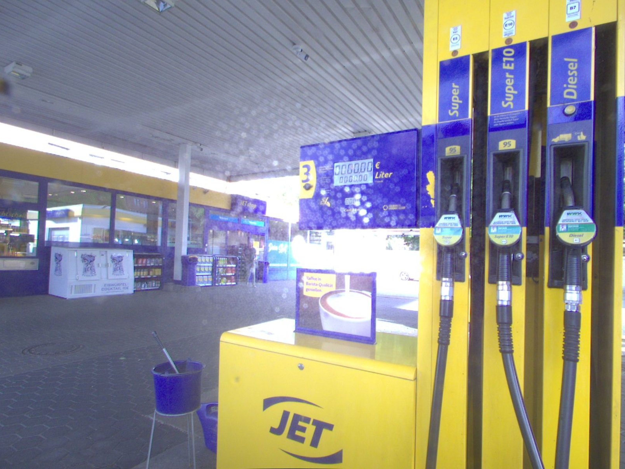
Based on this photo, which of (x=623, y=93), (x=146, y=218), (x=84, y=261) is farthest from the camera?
(x=146, y=218)

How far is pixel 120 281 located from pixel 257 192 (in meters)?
64.5

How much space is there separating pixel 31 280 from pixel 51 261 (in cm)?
63

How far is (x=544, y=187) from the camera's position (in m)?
1.08

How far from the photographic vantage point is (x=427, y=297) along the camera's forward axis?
593 inches

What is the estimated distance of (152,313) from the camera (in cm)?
825

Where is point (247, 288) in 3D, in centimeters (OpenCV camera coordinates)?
(-242, 190, 1389)

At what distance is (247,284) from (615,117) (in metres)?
14.6

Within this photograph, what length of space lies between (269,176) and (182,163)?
477cm

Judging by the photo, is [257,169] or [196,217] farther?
[196,217]

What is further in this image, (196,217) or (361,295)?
(196,217)

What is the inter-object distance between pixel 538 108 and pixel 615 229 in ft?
1.41

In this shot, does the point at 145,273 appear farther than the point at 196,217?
No

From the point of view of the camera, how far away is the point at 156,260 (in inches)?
462

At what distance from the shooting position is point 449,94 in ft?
3.92

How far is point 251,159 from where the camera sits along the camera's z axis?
1420cm

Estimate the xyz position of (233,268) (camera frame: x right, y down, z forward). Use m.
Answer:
(-3.13, 1.28, 14.86)

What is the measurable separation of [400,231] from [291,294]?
39.4ft

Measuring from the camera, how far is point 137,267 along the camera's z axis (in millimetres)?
11593

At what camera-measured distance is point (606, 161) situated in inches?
48.0

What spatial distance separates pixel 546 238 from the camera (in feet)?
4.22

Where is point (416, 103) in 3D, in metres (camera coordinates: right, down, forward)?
(0.32, -0.39, 1.21)

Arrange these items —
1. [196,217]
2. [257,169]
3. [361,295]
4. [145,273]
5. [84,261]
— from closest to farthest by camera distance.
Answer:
[84,261] → [145,273] → [361,295] → [257,169] → [196,217]
